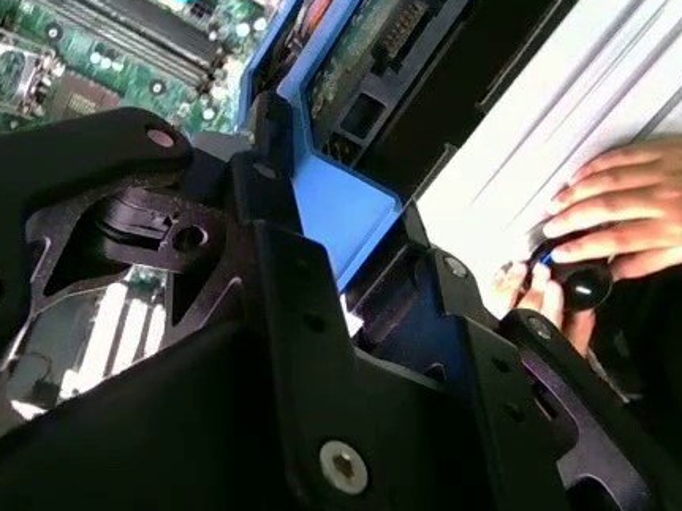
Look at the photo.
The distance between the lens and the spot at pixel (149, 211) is 10.3 cm.
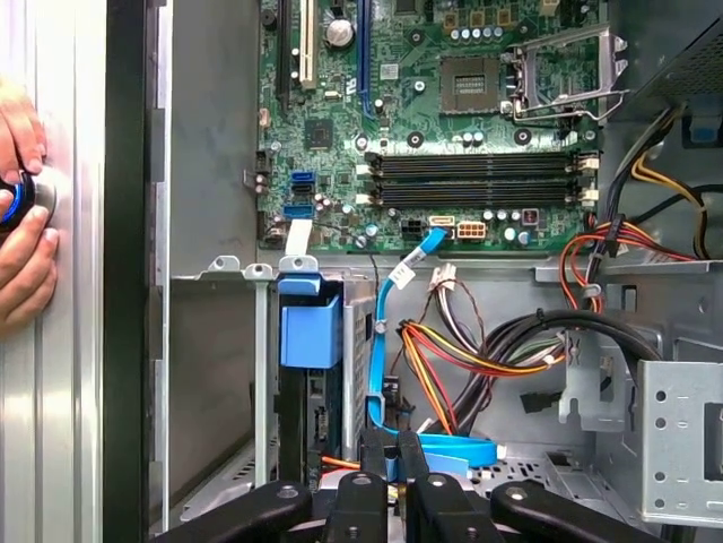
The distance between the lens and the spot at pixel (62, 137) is 39.2 cm.
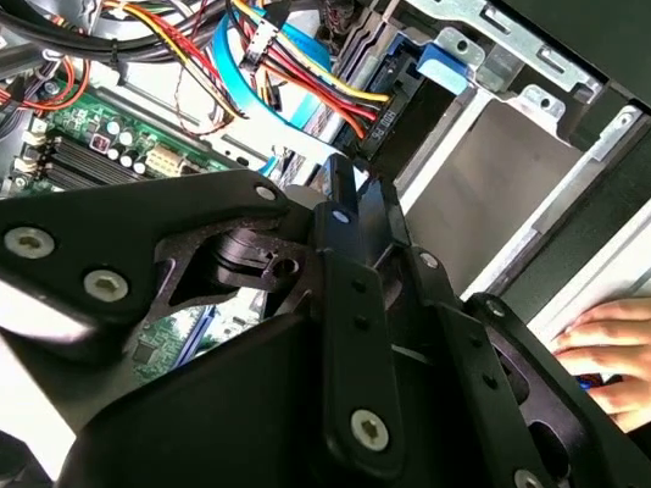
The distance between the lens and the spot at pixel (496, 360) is 9.3 cm.
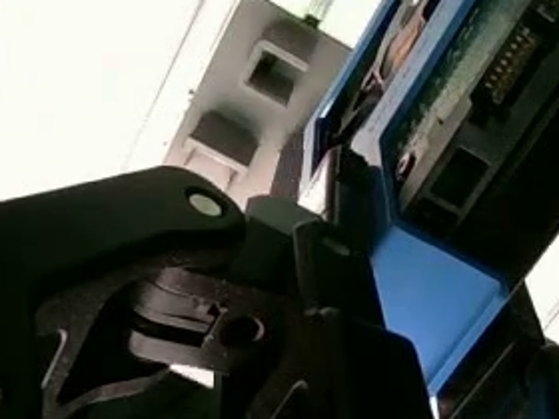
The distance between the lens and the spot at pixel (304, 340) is 9.8 cm.
